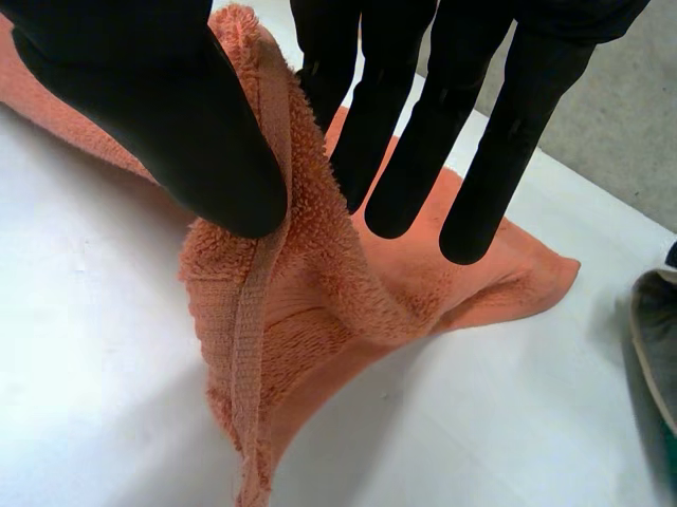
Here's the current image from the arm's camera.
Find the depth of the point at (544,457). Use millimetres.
212mm

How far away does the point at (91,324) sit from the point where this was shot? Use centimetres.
17.9cm

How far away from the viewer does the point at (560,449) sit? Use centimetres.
22.0cm

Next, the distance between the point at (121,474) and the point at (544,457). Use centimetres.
19.7cm

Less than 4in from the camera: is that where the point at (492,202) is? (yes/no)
No

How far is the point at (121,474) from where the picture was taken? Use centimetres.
14.6cm

